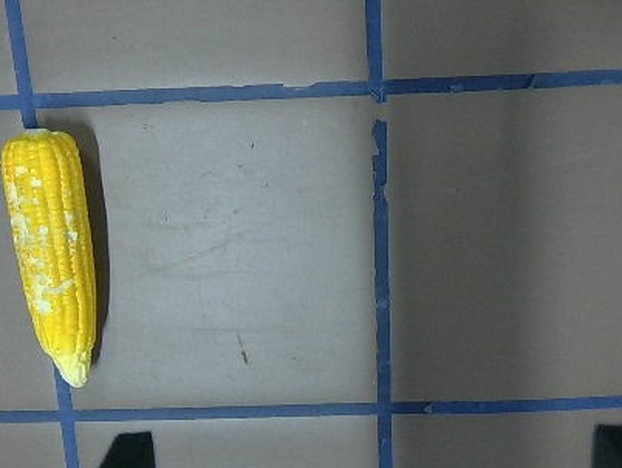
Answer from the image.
what is distance between pixel [362, 316] and the corn seen at [50, 251]
A rough figure will do.

0.22 m or so.

Let me know the depth of pixel [64, 344]. A rough figure will do.

About 0.49 m from the camera.

How far is the corn seen at [50, 251] from where the picture was taken? A rough figure will do.

That's 0.46 m.

What's the distance from my viewpoint to pixel [362, 316]? A rough figure will do.

Close to 0.52 m.

Verify: pixel [375, 44] has smaller depth from the camera than pixel [457, 448]. Reply YES or NO.

YES

What is the depth value of pixel [416, 98]? A rough figure will do.

Approximately 0.47 m.

Can you estimate how far pixel [375, 44] is from pixel [457, 448]? A rough figure will do.

About 0.30 m, straight-line.

